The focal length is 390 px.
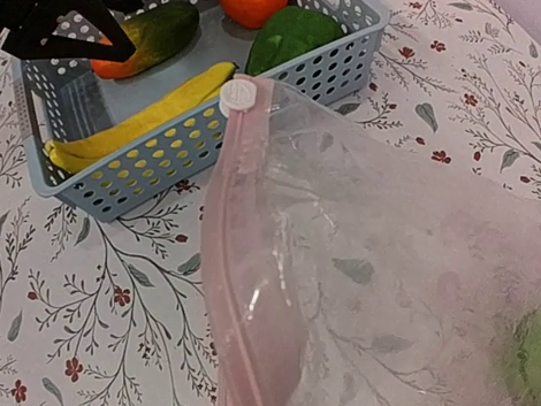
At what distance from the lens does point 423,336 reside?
0.872ft

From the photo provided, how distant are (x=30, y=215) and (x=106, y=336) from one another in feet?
0.48

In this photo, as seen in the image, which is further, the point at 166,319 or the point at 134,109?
the point at 134,109

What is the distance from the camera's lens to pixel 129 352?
268mm

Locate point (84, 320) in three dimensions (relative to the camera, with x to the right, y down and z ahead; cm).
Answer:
(-14.9, 9.3, 28.1)

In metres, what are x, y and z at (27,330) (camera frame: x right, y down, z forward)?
(-0.209, 0.107, 0.279)

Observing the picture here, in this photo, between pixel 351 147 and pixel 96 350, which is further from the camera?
pixel 351 147

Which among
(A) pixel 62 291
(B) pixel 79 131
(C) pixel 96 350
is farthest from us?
(B) pixel 79 131

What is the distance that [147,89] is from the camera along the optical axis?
0.37 metres

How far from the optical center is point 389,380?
254 mm

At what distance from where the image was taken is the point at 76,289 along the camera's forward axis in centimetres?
29.2

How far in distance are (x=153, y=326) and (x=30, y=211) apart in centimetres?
17.3

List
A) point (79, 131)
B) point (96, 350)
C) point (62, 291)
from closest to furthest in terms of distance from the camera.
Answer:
point (96, 350), point (62, 291), point (79, 131)

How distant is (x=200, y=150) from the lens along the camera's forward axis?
295 millimetres

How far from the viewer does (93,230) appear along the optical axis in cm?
31.2

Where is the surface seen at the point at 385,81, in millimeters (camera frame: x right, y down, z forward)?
(109, -117, 352)

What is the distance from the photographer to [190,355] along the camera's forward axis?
0.870ft

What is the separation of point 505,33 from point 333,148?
274 mm

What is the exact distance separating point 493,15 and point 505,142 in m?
0.19

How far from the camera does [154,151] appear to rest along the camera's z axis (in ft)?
0.87

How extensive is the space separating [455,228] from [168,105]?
0.846ft

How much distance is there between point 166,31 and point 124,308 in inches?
10.11

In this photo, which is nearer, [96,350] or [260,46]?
[96,350]
